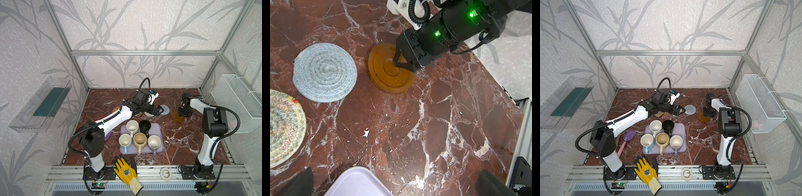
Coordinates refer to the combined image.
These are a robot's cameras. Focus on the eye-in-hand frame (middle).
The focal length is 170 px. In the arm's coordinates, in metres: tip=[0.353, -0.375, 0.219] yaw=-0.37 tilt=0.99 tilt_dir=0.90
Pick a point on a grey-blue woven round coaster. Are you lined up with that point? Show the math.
Grey-blue woven round coaster: at (325, 72)
Spot straight below the gripper: (337, 177)
Offset right in the image ≈ -0.042 m
Offset up in the image ≈ 0.153 m
Image right, in the arm's axes = (cos(yaw), sin(yaw)) = (cos(-0.37), sin(-0.37)) = (0.932, -0.362)
Image up, in the arm's axes = (-sin(yaw), cos(yaw)) = (0.362, 0.932)
Move = offset right * image right + offset up * image up = -0.042 * (0.932, -0.362) + 0.153 * (0.362, 0.932) = (0.016, 0.158) m
Goal = tip + move = (0.353, -0.375) + (0.016, 0.158) = (0.369, -0.217) m
Distance to move = sqrt(0.016^2 + 0.158^2) = 0.159 m
Lined up (within 0.02 m)? 0.159 >= 0.02, so no
